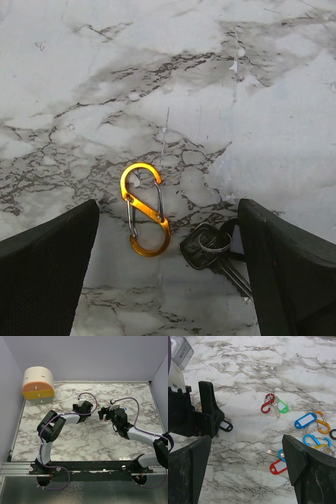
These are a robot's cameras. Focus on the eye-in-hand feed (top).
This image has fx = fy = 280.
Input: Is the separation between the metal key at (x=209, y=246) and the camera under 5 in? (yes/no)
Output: No
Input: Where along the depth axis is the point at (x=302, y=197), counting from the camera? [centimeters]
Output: 15.0
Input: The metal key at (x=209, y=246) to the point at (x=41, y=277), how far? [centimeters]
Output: 8.8
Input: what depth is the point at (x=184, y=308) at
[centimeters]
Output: 14.9
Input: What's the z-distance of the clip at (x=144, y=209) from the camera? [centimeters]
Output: 15.2
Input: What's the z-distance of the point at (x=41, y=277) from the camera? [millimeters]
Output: 88
